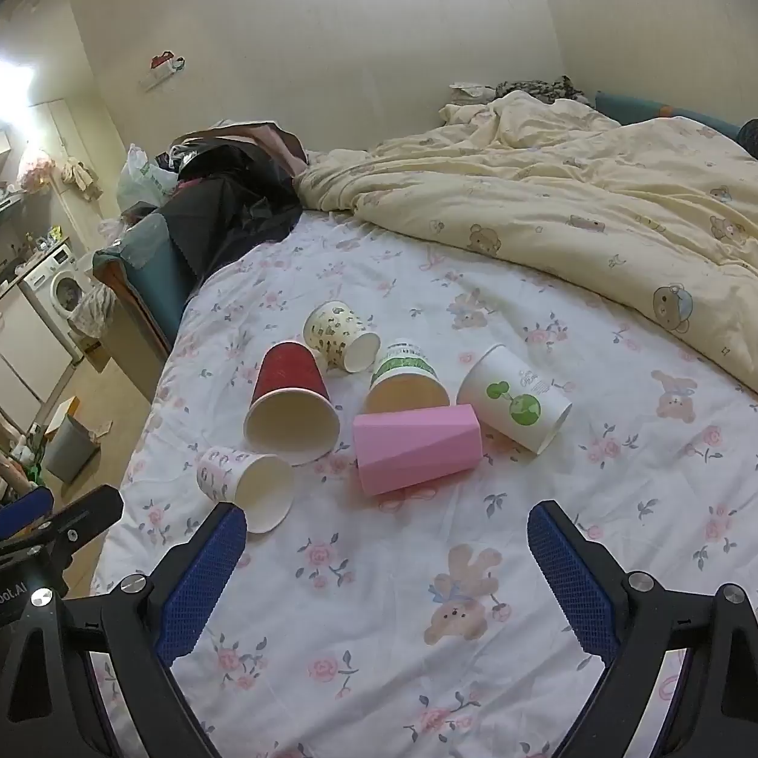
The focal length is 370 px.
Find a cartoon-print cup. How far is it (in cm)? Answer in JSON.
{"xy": [507, 395], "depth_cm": 28.5}
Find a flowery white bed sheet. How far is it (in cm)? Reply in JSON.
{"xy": [312, 676], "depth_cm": 20.9}
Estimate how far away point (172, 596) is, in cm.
6.7
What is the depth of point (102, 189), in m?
2.104
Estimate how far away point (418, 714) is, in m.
0.175
